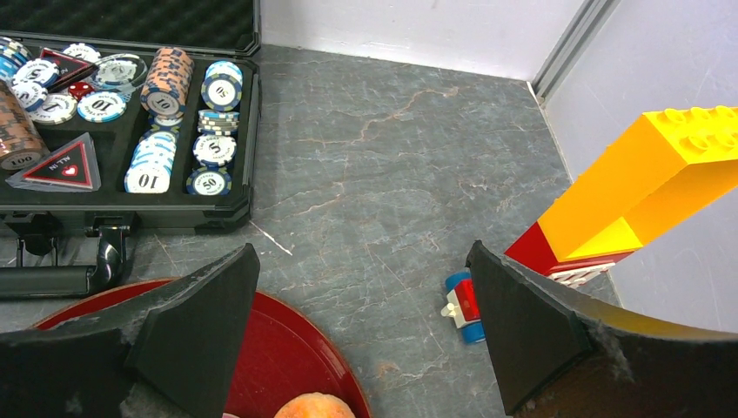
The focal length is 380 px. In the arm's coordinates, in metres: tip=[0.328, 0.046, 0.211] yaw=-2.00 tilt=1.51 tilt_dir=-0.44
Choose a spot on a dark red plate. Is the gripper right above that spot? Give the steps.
Dark red plate: at (291, 365)
Where the gripper would land: (326, 367)
Gap right in the picture ≈ -0.029 m
Gap up in the picture ≈ 0.001 m
Picture right, in the arm's axes = (cos(yaw), sin(yaw)) = (cos(-2.00), sin(-2.00)) = (-0.416, -0.909)
Picture up, in the arm's axes = (-sin(yaw), cos(yaw)) = (0.909, -0.416)
Move = gap right * picture right + gap up * picture up = -0.029 * (-0.416, -0.909) + 0.001 * (0.909, -0.416) = (0.013, 0.026) m
Goal = tip + move = (0.328, 0.046) + (0.013, 0.026) = (0.341, 0.072) m
Length of the move = sqrt(0.013^2 + 0.026^2) = 0.029 m
Lined up (within 0.02 m)? 0.029 >= 0.02, so no
